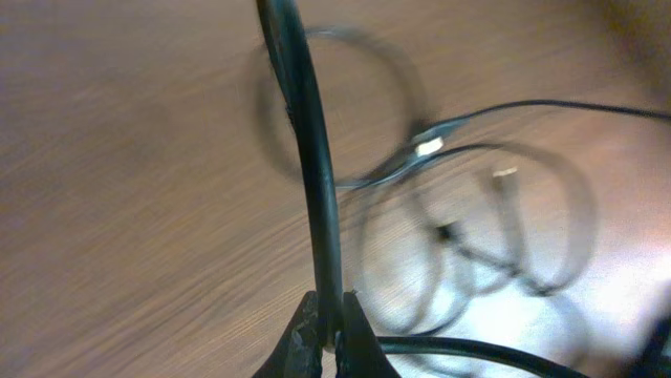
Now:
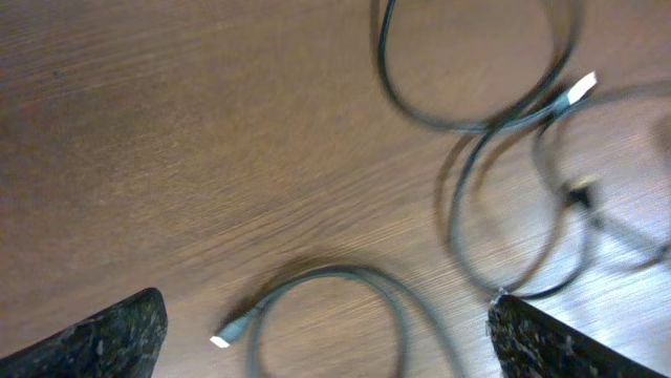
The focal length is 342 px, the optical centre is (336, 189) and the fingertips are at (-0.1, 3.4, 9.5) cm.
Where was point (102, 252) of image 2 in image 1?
out of view
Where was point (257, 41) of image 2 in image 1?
[130, 113]
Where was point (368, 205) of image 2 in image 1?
[269, 270]
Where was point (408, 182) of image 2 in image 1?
[305, 240]
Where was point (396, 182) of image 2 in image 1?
[295, 242]
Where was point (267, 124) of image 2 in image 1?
[149, 198]
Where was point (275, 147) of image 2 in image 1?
[160, 221]
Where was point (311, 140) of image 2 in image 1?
[201, 209]
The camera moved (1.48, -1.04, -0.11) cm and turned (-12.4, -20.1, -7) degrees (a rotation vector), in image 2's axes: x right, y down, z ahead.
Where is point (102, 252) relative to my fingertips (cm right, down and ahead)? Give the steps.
In image 1: out of view, so can't triangulate
Depth by eye ≈ 26.6 cm
Right of the camera ≈ -18.5 cm
Down from the camera ≈ 4.9 cm
From the fingertips = (right, down, depth) − fingertips = (-18.5, 4.9, 26.6) − (-0.1, 3.4, 9.5) = (-18.4, 1.5, 17.1) cm
If I closed now, would that point be between the fingertips? no
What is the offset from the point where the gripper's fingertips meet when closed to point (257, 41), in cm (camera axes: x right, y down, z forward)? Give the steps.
In image 1: (130, 113)
Lens distortion: small
Without the rotation = (130, 113) rotated by (12.4, 20.1, 7) degrees = (275, 29)
Shift in x = 275 − 257 = 18 px
Pixels from centre = 275 − 336 = -61 px
Depth = (focal length × move right − pixels from centre × move ahead) ÷ shift = (342 × 1.48 − (-61) × (-0.11)) ÷ 18 = (506.16 − 6.71) ÷ 18 = 499.45 ÷ 18 = 27.7 cm
Right of the camera ≈ -6.5 cm
Down from the camera ≈ -12.1 cm
From the fingertips = (right, down, depth) − fingertips = (-6.5, -12.1, 27.7) − (-0.1, 3.4, 9.5) = (-6.4, -15.5, 18.2) cm
If I closed now, would that point be between the fingertips? no
